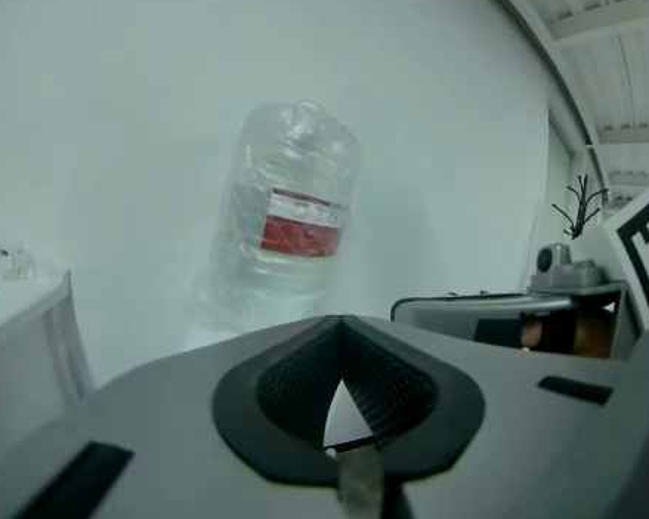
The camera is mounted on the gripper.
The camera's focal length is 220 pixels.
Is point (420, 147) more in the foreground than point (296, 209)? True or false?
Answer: False.
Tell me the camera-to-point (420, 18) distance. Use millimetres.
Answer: About 519mm.
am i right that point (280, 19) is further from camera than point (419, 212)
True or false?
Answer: False.
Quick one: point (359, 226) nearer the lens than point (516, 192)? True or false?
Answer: True.
